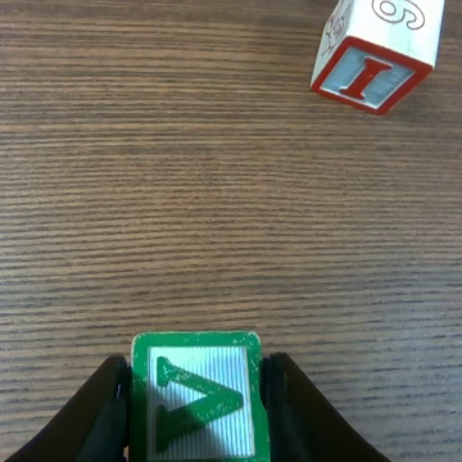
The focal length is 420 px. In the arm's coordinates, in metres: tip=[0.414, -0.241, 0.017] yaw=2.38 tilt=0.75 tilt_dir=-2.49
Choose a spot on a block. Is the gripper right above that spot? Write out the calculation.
Block: pixel (383, 32)
Where the gripper would land: (196, 379)
Offset right in the picture ≈ 0.056 m
Offset up in the picture ≈ 0.099 m
Picture right, in the arm's axes = (cos(yaw), sin(yaw)) = (cos(2.38), sin(2.38)) = (-0.724, 0.690)
Picture up, in the arm's axes = (-sin(yaw), cos(yaw)) = (-0.690, -0.724)
Move = offset right · picture right + offset up · picture up = 0.056 · (-0.724, 0.690) + 0.099 · (-0.690, -0.724) = (-0.109, -0.033) m
Target = tip + move = (0.414, -0.241) + (-0.109, -0.033) = (0.305, -0.274) m
Length of the move = √((-0.109)² + (-0.033)²) = 0.114 m
Lined up (within 0.02 m)? 0.114 ≥ 0.02, so no
